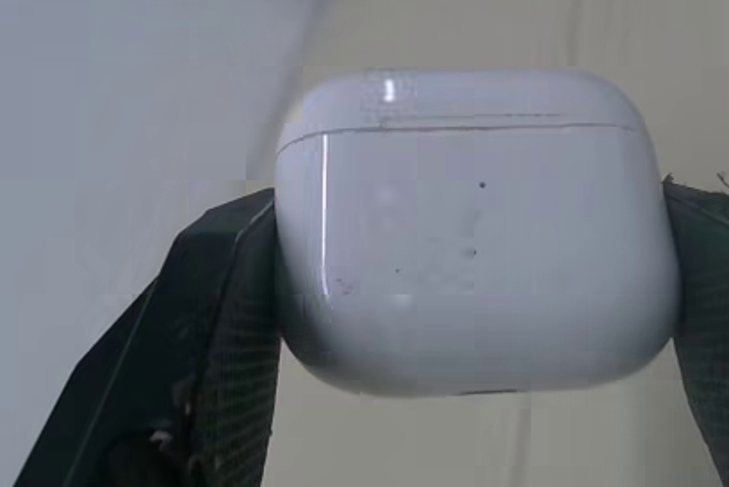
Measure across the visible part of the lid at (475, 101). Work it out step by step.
True size ≈ 4.5 cm
Opposite edges: (294, 112), (623, 93)
Apparent size = sqrt((623 - 294)^2 + (112 - 93)^2) = 330 px
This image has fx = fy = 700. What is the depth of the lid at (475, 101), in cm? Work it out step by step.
Depth = focal length * true size / apparent size = 700 * 4.5 / 330 = 9.5 cm
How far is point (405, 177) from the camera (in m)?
0.09
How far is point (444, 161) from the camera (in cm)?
8.8
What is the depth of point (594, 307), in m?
0.08
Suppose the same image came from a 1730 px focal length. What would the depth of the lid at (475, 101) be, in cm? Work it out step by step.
Depth = focal length * true size / apparent size = 1730 * 4.5 / 330 = 23.6 cm
